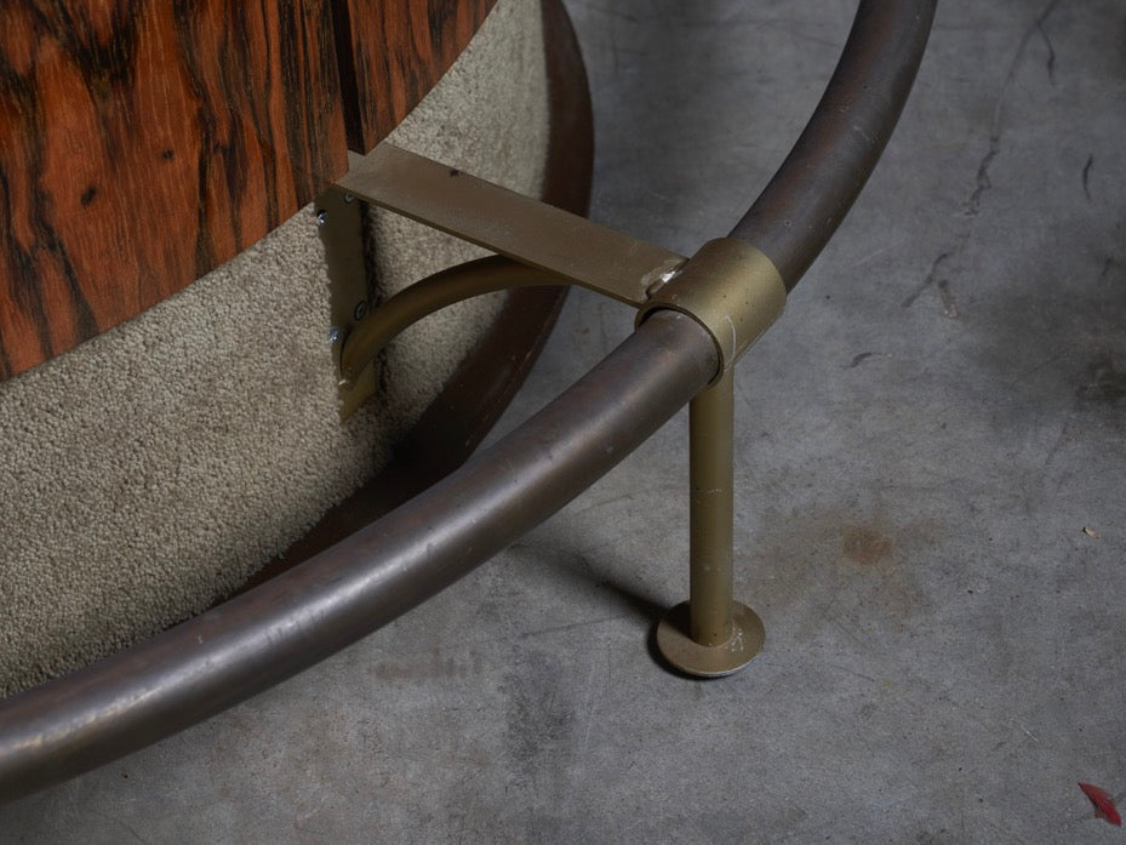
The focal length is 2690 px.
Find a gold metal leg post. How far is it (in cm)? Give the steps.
Position in the image: (710, 553)
Edge pixels: (710, 674), (730, 367)
Span in pixels = √((730 - 710)² + (674 - 367)²) = 308 px
True span ≈ 18.0 cm
Distance from the camera = focal length × true span / span in pixels = 2690 × 18.0 / 308 = 157.2 cm
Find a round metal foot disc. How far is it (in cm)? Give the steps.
Position in the image: (709, 655)
Edge pixels: (658, 645), (764, 641)
Span in pixels = √((764 - 658)² + (645 - 641)²) = 106 px
True span ≈ 6.4 cm
Distance from the camera = focal length × true span / span in pixels = 2690 × 6.4 / 106 = 162.4 cm
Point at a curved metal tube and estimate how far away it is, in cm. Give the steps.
Position in the image: (433, 302)
Edge pixels: (339, 350), (549, 270)
Span in pixels = √((549 - 339)² + (350 - 270)²) = 225 px
True span ≈ 13.2 cm
Distance from the camera = focal length × true span / span in pixels = 2690 × 13.2 / 225 = 157.8 cm
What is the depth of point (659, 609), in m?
1.66
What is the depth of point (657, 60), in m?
2.08
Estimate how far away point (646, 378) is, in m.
1.39
